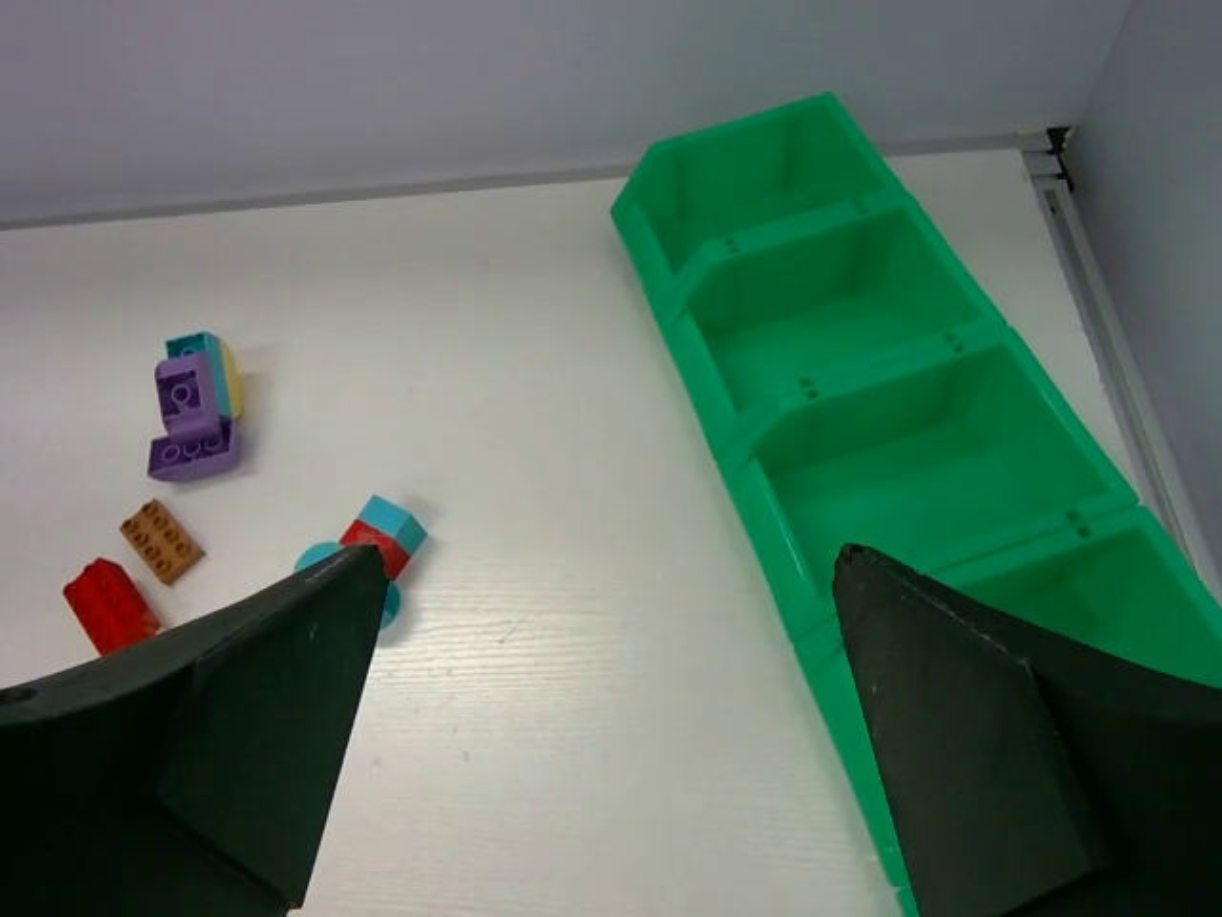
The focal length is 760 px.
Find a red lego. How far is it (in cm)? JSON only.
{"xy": [104, 597], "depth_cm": 47.1}
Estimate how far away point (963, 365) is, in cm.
42.5
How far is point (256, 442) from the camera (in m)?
0.56
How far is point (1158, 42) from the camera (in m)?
0.49
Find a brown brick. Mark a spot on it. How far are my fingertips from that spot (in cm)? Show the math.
Where the fingertips would meet: pixel (604, 561), depth ≈ 14.9 cm
Brown brick: pixel (155, 533), depth ≈ 51.6 cm
Ahead = object depth - fingertip depth = 51.6 - 14.9 = 36.7 cm
Right of the fingertips ≈ -31.0 cm
Down from the fingertips ≈ 3.4 cm
Distance = √(ahead² + right² + down²) = √(36.7² + (-31.0)² + 3.4²) = 48.2 cm
